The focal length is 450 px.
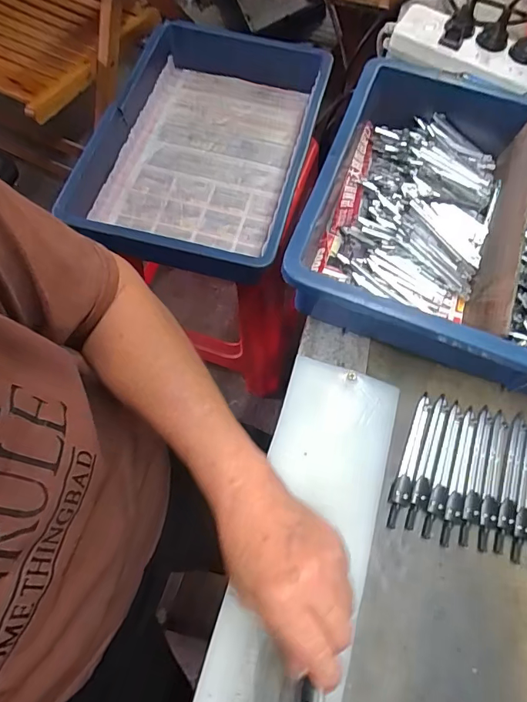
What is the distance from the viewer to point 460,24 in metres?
0.499

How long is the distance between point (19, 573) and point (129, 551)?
125 millimetres

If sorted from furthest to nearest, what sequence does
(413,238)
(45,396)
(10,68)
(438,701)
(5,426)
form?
(10,68), (413,238), (438,701), (45,396), (5,426)

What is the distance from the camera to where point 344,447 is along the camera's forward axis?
36.2 cm

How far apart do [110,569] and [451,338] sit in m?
0.305

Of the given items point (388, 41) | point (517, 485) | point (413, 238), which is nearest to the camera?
point (517, 485)

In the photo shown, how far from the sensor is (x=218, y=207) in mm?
647

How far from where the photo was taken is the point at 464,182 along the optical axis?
44.7 centimetres

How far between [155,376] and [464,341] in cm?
22.8

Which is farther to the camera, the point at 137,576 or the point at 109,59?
the point at 109,59

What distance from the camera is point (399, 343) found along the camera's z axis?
39.1 cm

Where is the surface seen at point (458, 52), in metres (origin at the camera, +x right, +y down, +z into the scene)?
(0.224, -0.344, 0.513)

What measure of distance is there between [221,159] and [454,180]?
369 millimetres

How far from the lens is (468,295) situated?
0.417m

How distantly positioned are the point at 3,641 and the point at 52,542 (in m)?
0.051

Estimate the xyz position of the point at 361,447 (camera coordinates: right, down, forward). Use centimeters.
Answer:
(8.0, 7.9, 36.3)

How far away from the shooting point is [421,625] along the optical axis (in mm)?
322

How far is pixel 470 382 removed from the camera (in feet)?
1.303

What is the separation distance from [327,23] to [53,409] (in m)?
1.465

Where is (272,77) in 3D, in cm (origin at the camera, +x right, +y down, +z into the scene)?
(1.4, -44.6, 72.6)

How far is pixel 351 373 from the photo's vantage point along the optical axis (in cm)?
38.6

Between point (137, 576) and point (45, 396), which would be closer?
point (45, 396)
